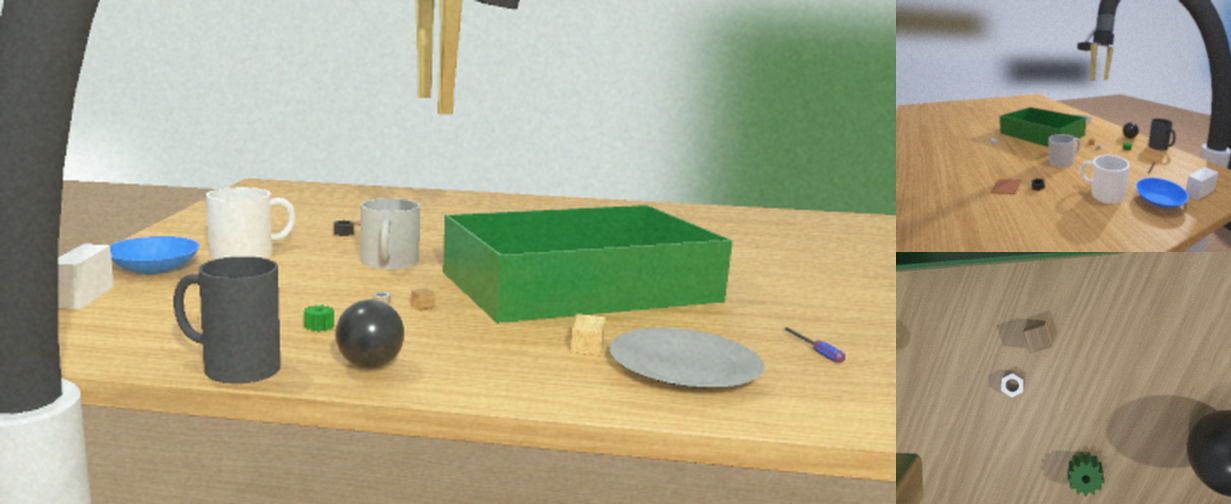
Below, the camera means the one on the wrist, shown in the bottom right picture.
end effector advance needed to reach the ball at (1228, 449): 17.2 cm
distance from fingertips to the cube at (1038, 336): 22.2 cm
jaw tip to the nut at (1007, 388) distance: 24.6 cm
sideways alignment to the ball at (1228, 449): right 12.6 cm
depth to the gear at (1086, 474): 34.3 cm
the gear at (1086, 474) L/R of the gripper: right
